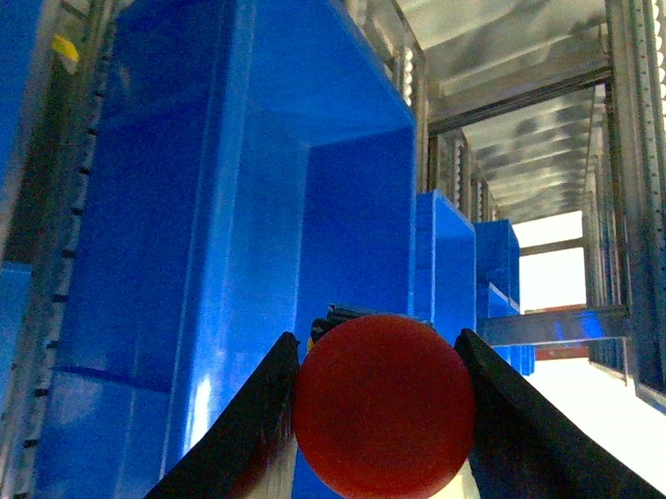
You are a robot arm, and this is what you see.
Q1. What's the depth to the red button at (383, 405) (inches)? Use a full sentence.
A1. The distance between the lens and the red button at (383, 405) is 3 inches.

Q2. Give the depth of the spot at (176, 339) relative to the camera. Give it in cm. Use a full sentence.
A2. Along the camera's viewing axis, the spot at (176, 339) is 23 centimetres out.

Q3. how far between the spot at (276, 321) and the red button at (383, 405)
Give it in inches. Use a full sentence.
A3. The direct distance between the spot at (276, 321) and the red button at (383, 405) works out to 19 inches.

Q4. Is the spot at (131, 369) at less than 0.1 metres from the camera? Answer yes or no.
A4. No

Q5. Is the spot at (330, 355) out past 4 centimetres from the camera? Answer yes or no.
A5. Yes

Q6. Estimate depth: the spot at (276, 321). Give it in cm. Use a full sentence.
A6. From where the picture was taken, the spot at (276, 321) is about 55 centimetres away.

